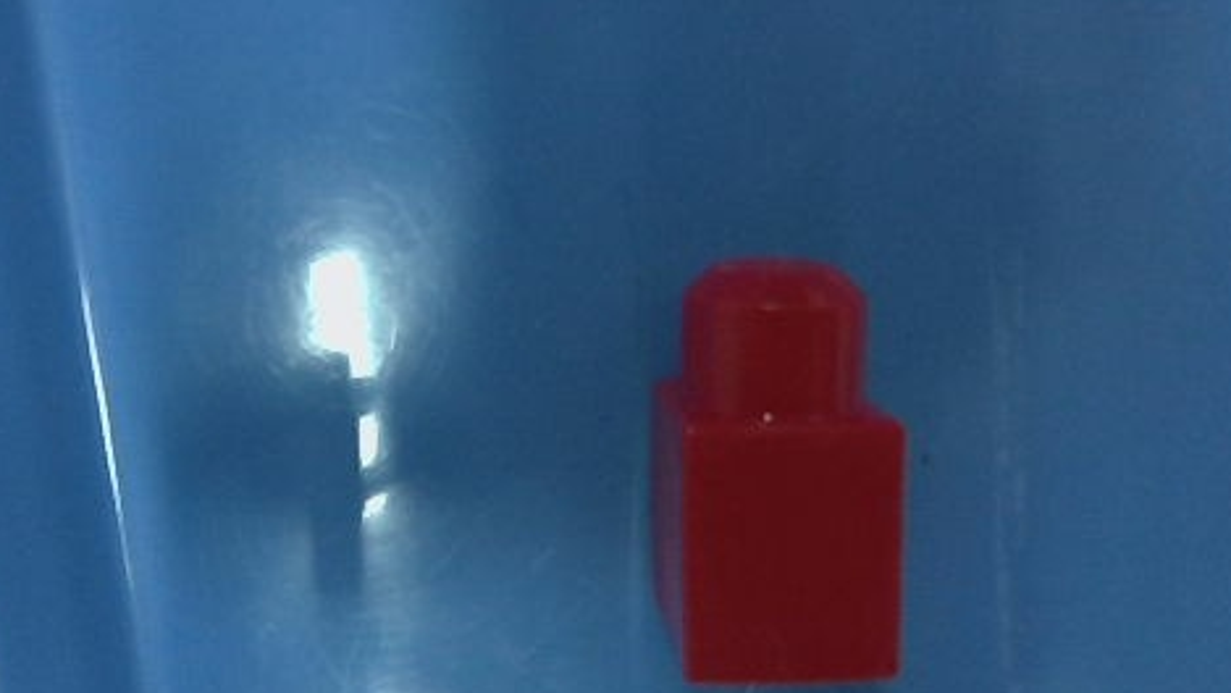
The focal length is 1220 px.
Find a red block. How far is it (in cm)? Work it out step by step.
Position in the image: (780, 473)
Opposite edges: (779, 261), (779, 681)
Span in the image = 681 - 261 = 420 px
Physical span ≈ 6.0 cm
Distance from the camera = focal length · physical span / span in the image = 1220 · 6.0 / 420 = 17.4 cm
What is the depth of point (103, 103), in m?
0.181
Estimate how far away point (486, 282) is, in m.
0.189
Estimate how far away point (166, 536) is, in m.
0.194
